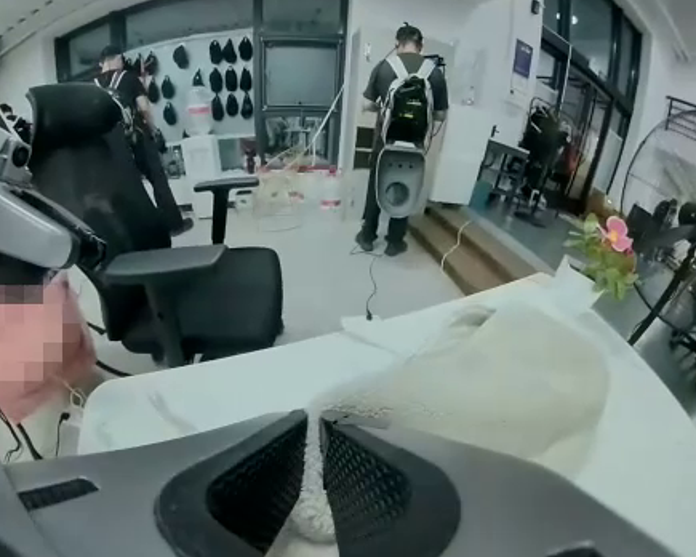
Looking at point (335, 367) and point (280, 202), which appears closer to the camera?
point (335, 367)

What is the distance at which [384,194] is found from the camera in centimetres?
166.6

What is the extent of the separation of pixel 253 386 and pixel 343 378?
7.4cm

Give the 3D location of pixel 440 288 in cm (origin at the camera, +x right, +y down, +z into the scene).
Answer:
(65.4, 6.8, 167.6)

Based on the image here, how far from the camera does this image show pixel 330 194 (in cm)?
232.3

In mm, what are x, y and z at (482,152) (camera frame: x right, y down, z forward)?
(1442, -1330, 2317)

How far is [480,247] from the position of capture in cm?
191.9

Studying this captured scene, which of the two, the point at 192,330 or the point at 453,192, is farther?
the point at 453,192

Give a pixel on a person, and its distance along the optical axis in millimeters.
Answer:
[408,103], 1364 millimeters

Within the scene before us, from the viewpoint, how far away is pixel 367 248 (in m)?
1.998

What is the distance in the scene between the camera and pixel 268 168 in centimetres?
233.2

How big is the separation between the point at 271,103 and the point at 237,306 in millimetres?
2672

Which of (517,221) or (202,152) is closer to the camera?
(202,152)

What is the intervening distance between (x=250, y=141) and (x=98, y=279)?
8.653ft

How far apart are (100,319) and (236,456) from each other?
181.2 cm

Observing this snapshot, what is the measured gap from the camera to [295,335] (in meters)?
1.186

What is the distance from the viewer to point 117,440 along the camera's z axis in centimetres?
10.5

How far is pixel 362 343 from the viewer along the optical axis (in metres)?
0.229
